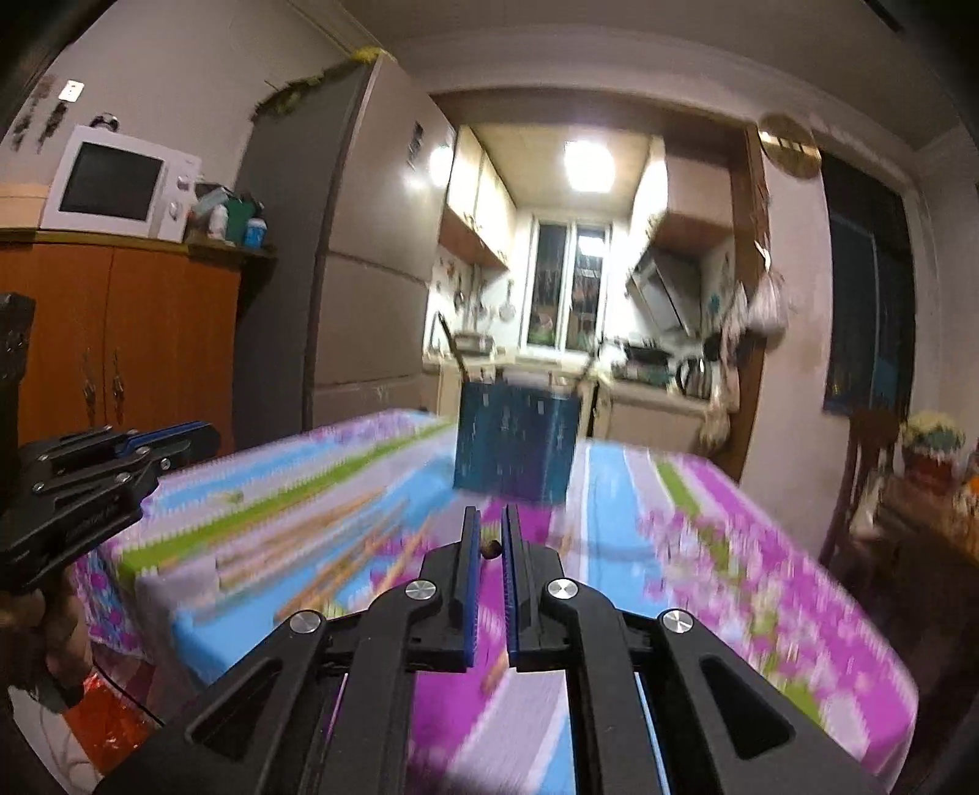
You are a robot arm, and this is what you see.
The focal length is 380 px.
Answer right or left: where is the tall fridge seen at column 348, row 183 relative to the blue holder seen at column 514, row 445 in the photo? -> left
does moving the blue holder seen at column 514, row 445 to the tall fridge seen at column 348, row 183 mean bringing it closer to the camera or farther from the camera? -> farther
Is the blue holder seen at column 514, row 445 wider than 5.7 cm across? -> Yes.
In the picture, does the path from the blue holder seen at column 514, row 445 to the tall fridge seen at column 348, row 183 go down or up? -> up
